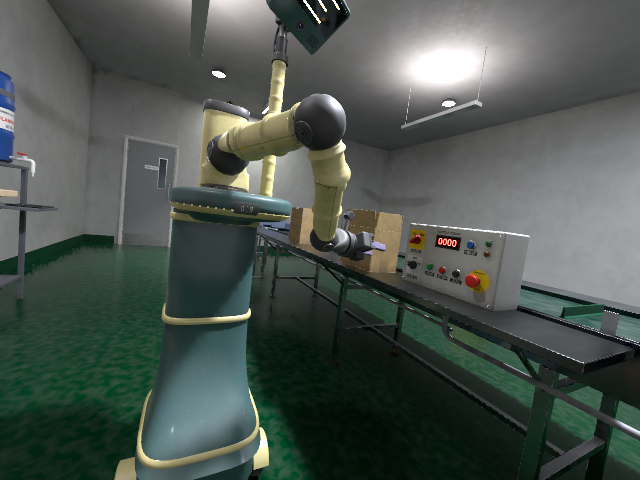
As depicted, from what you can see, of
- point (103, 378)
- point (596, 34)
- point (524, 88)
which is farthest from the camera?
point (524, 88)

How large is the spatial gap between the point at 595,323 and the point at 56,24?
5804 millimetres

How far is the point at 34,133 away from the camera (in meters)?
3.204

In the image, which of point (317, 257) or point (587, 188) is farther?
point (587, 188)

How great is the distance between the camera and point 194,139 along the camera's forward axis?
570.0 centimetres

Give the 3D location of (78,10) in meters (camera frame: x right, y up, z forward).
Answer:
(-2.933, 2.787, 3.343)

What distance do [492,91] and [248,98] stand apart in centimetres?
417.6

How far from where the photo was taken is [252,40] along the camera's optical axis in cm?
351.0

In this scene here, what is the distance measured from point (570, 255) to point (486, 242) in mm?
4564

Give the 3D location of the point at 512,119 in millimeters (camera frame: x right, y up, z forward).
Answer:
(3392, 2123, 4852)

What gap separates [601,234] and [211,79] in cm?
641.8

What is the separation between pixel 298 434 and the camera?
4.019 ft

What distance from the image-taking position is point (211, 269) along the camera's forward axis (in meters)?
0.875

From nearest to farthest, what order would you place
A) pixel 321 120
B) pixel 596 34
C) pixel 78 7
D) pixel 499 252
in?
pixel 321 120, pixel 499 252, pixel 596 34, pixel 78 7

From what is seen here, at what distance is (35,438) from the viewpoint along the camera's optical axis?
1.050m

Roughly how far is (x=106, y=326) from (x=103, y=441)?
3.825 ft

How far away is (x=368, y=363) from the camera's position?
1.926m

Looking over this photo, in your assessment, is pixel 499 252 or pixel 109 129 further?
pixel 109 129

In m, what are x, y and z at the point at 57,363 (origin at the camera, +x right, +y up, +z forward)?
(-1.438, -0.677, 1.509)

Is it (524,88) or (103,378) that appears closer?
(103,378)

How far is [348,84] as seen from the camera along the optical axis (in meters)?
4.332

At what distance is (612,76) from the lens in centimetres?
334.1

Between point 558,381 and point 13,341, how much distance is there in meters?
2.724
